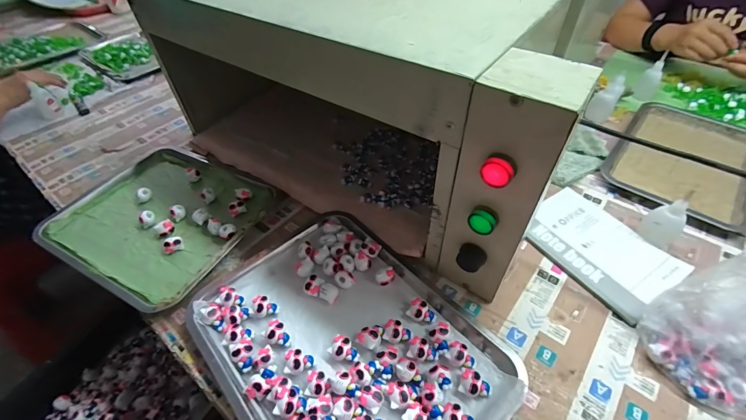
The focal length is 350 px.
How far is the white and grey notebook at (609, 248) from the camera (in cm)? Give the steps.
Opposite edges: (540, 204), (670, 287)
Real size ≈ 22.6 cm
Apparent size = sqrt((670 - 540)^2 + (287 - 204)^2) = 154 px
Distance from the camera = focal length * real size / apparent size = 350 * 22.6 / 154 = 51.4 cm
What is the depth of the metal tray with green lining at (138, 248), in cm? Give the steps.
Opposite edges: (33, 238), (274, 192)
Real size ≈ 40.0 cm
Apparent size = sqrt((274 - 33)^2 + (238 - 192)^2) = 245 px
Distance from the camera = focal length * real size / apparent size = 350 * 40.0 / 245 = 57.1 cm
